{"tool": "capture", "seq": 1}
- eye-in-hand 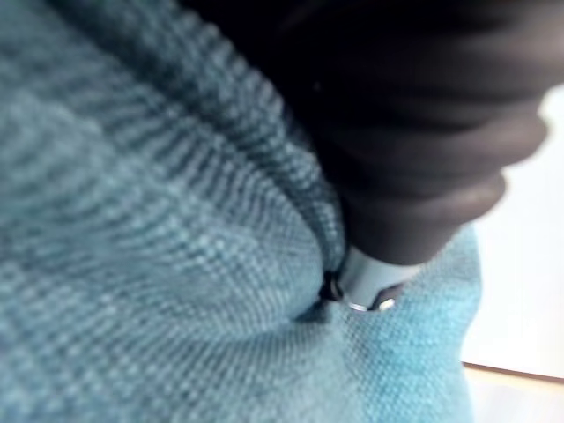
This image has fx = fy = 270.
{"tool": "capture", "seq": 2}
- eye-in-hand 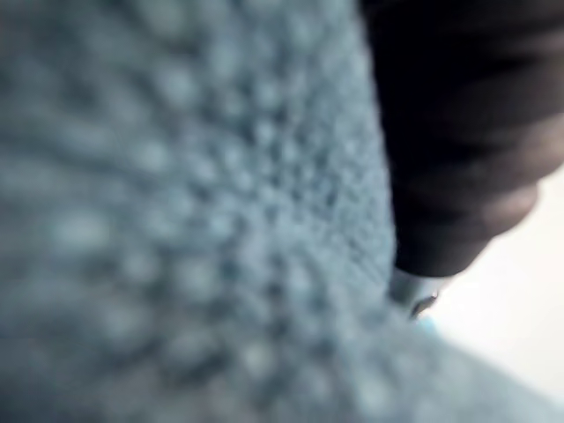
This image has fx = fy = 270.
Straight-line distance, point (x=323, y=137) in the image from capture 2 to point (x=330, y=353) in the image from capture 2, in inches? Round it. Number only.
2

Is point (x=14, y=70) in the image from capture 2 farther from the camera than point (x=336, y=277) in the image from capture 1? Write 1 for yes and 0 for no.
0

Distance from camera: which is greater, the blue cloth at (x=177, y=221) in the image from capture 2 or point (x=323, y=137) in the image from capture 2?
point (x=323, y=137) in the image from capture 2

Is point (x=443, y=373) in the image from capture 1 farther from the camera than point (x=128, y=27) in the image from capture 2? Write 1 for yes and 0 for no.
1

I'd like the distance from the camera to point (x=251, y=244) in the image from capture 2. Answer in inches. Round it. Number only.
2

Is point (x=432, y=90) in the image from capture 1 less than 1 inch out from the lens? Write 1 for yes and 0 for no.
0

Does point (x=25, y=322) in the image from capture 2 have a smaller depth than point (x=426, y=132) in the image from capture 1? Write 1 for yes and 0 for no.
1

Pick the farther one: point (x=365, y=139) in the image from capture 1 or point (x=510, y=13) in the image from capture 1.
point (x=365, y=139) in the image from capture 1

